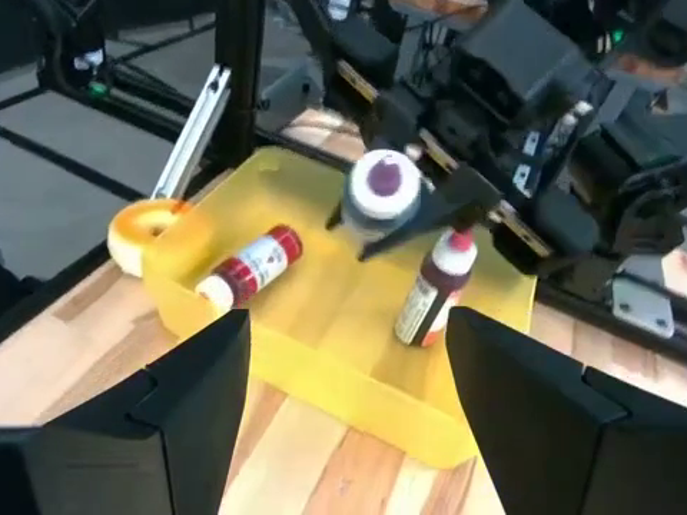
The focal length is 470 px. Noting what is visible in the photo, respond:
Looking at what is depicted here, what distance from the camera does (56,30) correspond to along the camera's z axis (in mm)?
491

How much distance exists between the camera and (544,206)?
246 millimetres

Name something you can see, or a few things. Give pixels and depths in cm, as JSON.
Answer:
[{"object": "red-labelled bottle", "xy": [249, 268], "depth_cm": 35.2}, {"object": "yellow tray", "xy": [332, 322], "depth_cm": 37.5}]

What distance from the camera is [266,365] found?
306 millimetres

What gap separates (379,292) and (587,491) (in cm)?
34.6

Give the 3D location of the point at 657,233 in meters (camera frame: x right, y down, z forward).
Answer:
(0.239, -0.018, 0.366)

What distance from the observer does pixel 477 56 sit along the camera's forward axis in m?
0.219

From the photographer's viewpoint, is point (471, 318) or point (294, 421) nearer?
point (471, 318)

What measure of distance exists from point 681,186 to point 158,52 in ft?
9.207

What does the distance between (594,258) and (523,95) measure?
23.5cm

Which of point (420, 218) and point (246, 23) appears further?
point (246, 23)

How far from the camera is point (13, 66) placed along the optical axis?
2224mm

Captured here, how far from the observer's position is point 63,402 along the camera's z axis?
28.4cm

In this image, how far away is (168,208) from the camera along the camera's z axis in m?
0.389

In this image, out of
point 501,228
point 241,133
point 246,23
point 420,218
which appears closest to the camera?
point 420,218

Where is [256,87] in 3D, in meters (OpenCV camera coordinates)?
(-0.084, -0.164, 0.445)

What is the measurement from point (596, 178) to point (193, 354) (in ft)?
1.176

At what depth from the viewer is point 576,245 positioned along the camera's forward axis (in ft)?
0.794
